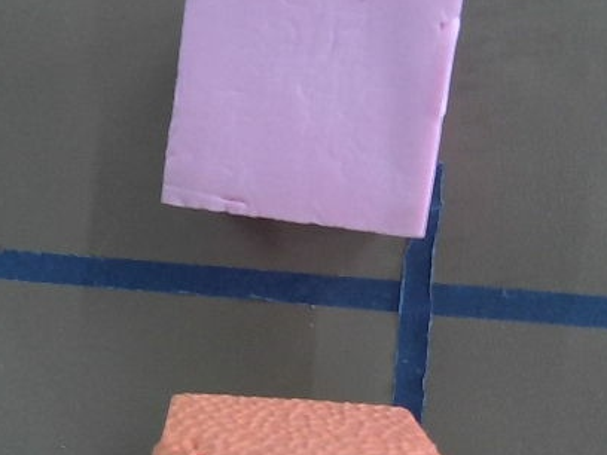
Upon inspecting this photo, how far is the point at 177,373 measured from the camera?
20.4 cm

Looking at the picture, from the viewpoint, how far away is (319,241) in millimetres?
201

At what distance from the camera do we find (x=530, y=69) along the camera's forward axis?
199 mm

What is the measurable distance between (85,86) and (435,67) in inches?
4.28

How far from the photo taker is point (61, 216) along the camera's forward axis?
20.3 centimetres

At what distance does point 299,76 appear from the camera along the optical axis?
142mm

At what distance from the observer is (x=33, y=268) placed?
20.2 cm

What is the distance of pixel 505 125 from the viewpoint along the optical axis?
0.655 ft

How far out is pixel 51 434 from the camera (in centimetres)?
20.6

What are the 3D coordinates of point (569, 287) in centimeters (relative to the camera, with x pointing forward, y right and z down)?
(20.2, 7.4, 1.7)

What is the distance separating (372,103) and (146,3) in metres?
0.092

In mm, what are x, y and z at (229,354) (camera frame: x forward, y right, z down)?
(203, -22, 37)

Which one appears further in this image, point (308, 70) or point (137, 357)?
point (137, 357)

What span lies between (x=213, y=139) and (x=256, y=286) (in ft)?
0.224

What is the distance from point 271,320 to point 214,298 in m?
0.018

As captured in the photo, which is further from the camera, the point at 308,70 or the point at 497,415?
the point at 497,415

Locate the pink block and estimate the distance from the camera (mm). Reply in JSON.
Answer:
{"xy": [310, 82], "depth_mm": 142}
